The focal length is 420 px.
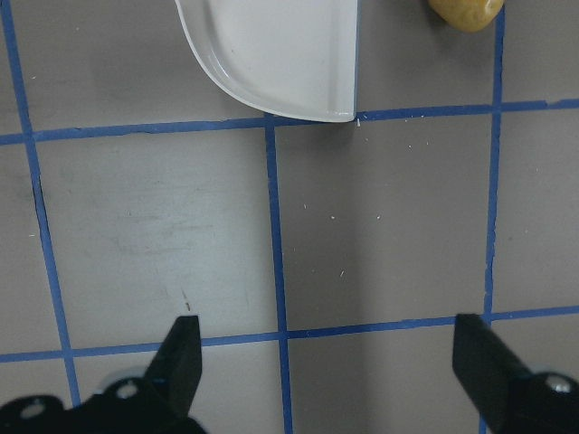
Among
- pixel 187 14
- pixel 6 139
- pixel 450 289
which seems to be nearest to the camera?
pixel 187 14

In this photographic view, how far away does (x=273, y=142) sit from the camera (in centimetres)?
43.7

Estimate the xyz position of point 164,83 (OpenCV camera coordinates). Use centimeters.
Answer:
(-13.1, -13.1, 41.8)

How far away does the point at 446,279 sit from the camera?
482 millimetres

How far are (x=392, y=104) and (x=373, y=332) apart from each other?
25.6 cm

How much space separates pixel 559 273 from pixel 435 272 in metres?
0.149

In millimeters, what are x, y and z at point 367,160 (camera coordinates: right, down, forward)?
(75, -58, 447)

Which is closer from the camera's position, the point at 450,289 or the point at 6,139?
the point at 6,139

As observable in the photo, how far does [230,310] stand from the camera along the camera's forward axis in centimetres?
47.3

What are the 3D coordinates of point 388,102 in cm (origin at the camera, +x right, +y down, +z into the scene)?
(9.4, -11.7, 43.6)

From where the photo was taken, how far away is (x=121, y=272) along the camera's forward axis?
17.95 inches

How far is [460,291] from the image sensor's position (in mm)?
487

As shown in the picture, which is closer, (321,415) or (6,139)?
(6,139)

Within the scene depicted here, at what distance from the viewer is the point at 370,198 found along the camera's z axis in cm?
45.6

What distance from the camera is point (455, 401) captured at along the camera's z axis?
0.517m

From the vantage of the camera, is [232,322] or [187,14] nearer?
[187,14]

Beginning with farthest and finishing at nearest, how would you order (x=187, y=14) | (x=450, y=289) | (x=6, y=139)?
(x=450, y=289) > (x=6, y=139) > (x=187, y=14)

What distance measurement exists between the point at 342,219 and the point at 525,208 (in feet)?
0.675

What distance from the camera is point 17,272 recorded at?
1.472ft

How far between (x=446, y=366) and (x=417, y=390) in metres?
0.045

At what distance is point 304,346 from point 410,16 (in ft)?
1.217

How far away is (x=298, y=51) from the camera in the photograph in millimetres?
419

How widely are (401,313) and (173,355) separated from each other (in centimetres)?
41.0
